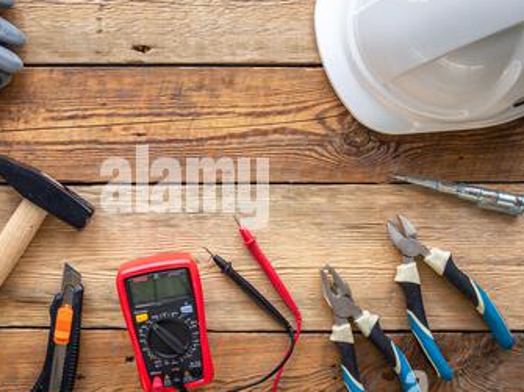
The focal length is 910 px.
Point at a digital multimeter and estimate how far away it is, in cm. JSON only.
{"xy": [166, 320], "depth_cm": 89.9}
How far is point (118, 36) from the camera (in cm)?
94.4
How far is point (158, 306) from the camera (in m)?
0.898
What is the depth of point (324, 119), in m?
0.950
